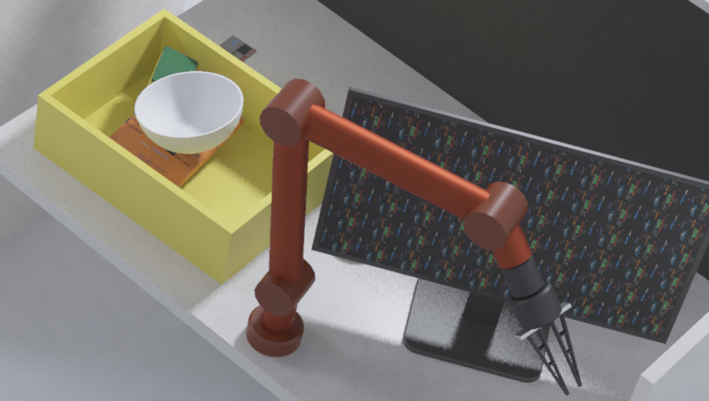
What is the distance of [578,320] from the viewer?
3483mm

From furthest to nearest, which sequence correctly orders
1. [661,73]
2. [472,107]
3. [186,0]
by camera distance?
[186,0], [472,107], [661,73]

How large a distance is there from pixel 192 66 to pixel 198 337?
2.295ft

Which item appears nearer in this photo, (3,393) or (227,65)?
(227,65)

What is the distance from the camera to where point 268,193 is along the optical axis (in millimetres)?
3664

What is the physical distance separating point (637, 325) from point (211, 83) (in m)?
0.78

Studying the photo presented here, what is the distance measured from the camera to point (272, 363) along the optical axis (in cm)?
343.0

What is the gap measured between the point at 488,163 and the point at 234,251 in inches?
17.59

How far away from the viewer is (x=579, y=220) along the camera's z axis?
3.33m

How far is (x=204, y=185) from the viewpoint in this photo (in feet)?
11.98

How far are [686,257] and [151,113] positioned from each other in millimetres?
887

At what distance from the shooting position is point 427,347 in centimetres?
349.0

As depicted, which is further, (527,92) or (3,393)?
(3,393)

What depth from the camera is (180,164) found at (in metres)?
3.62

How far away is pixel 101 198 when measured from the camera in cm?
359.9

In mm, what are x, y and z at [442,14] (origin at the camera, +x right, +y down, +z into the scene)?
(148, -312, 3807)

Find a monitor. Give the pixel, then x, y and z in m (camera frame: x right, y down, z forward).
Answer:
[572,227], at (0.321, 0.040, 3.345)

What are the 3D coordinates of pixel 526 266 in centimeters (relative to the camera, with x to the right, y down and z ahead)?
(23.7, 9.0, 312.9)
